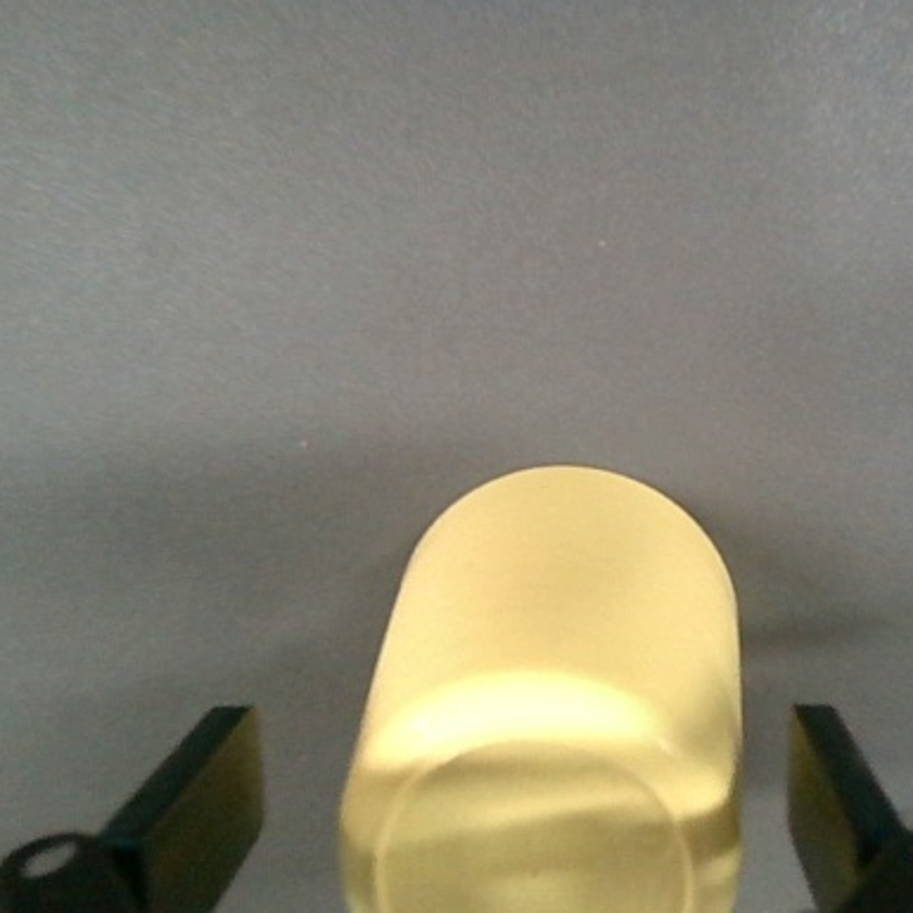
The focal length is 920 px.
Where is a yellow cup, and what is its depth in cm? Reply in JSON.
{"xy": [541, 816], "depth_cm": 12.3}
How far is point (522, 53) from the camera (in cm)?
18.5
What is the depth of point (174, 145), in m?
0.188
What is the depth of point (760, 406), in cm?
19.7
